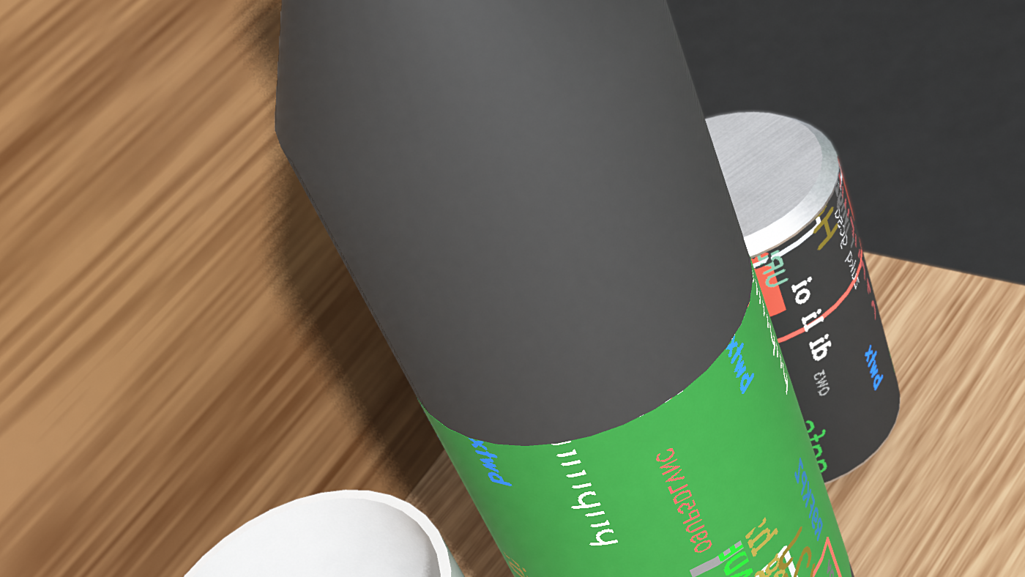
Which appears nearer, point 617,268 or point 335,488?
point 617,268

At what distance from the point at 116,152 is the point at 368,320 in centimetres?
12.6

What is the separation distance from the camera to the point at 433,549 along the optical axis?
0.43m

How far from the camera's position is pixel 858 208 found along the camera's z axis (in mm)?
2048

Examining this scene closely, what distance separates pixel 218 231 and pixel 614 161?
8.37 inches

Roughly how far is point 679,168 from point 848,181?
6.025 ft

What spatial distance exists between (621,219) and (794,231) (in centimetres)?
14.7

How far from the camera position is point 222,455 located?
49.7cm

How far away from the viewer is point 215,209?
47.9cm

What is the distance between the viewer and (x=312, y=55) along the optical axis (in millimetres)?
299

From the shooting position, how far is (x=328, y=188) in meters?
0.31

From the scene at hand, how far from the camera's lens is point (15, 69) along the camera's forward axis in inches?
16.41

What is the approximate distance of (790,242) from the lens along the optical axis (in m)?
0.44

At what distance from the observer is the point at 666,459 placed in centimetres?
34.5

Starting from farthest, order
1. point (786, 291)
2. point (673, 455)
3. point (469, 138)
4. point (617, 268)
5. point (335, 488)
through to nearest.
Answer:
point (335, 488), point (786, 291), point (673, 455), point (617, 268), point (469, 138)

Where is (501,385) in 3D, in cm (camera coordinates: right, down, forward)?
(-0.2, 2.1, 32.9)

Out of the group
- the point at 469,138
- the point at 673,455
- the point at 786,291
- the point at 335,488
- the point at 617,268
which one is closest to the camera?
the point at 469,138

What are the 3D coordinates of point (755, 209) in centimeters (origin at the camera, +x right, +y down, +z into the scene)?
(7.2, -2.3, 44.9)

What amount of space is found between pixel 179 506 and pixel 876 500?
8.87 inches

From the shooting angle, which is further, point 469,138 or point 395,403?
point 395,403

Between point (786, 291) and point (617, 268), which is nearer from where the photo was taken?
point (617, 268)

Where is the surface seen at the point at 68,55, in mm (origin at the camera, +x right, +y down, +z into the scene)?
(-125, -66, 429)

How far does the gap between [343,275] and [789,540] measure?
205 millimetres
